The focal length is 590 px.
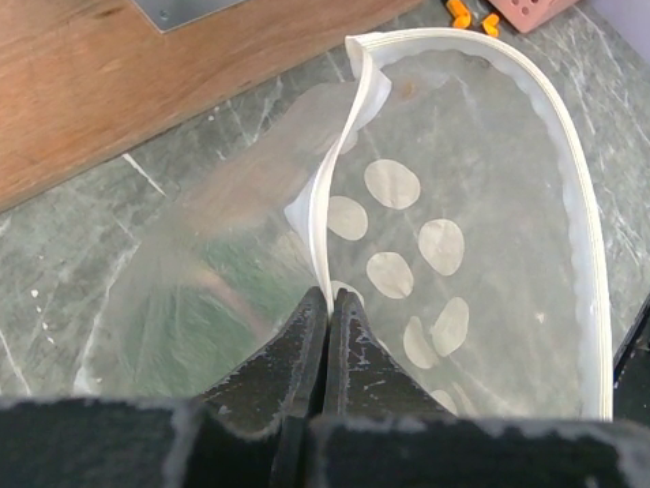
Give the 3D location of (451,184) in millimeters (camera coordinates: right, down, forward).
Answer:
(55, -26, 250)

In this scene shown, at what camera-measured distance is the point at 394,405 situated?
7.9 cm

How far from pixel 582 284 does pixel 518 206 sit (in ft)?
0.14

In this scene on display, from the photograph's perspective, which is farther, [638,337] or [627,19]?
[627,19]

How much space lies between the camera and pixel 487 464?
0.104 feet

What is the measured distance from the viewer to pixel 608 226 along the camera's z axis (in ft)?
1.81

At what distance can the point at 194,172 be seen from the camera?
0.42 meters

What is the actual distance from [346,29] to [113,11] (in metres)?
0.19

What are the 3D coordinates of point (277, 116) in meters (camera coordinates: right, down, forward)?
(-0.037, -0.100, 0.464)

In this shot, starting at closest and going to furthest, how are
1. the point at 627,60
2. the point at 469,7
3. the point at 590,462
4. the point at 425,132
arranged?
1. the point at 590,462
2. the point at 425,132
3. the point at 469,7
4. the point at 627,60

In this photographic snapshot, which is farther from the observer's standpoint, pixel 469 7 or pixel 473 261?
pixel 469 7

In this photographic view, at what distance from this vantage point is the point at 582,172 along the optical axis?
21.3 centimetres

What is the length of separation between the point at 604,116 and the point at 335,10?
322 mm

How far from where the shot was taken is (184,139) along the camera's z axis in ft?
1.40

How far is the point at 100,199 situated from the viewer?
0.39 metres

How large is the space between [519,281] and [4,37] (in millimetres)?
364

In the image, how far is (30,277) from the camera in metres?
0.35

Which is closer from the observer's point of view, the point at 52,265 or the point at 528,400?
the point at 528,400

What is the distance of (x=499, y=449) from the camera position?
0.106ft

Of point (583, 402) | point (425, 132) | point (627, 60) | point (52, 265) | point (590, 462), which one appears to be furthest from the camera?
point (627, 60)

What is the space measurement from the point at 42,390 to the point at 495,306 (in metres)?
0.25

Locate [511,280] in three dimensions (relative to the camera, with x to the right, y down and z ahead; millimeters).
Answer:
(76, 15, 234)

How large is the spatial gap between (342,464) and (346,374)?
0.06 metres
